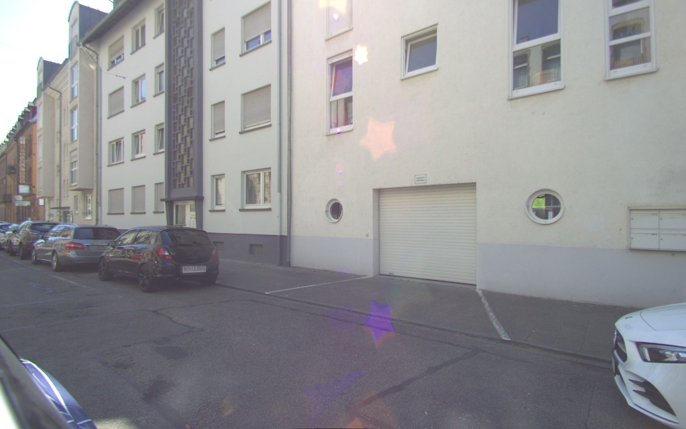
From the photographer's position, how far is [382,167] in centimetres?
925

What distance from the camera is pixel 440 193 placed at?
8619 mm

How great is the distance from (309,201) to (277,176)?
1.68 m

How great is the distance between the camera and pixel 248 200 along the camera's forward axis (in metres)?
13.4

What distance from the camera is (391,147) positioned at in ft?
29.8

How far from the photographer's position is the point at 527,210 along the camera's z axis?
712cm

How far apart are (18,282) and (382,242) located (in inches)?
355

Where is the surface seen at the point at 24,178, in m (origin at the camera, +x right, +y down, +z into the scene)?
(-33.35, -3.57, 37.97)

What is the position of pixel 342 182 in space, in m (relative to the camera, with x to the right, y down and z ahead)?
(0.15, -0.85, 10.09)

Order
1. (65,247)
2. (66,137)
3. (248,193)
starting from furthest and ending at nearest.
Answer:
(66,137) > (248,193) > (65,247)

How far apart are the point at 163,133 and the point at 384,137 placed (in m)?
13.3

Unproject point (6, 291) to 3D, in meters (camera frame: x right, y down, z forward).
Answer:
(-7.07, 1.62, 7.61)

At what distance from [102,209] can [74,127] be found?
645 cm

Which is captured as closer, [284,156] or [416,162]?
[416,162]

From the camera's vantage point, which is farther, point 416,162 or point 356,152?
point 356,152

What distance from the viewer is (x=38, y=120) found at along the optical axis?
32.1 metres

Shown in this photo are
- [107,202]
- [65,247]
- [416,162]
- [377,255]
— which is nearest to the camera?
[416,162]

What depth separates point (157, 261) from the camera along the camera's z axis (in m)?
7.74

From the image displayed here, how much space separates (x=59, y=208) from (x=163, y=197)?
16.0 meters

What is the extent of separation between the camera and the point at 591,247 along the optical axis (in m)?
6.44

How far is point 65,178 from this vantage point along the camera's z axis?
2819 centimetres

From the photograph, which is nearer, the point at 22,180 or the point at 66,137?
the point at 66,137

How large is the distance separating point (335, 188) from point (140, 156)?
537 inches
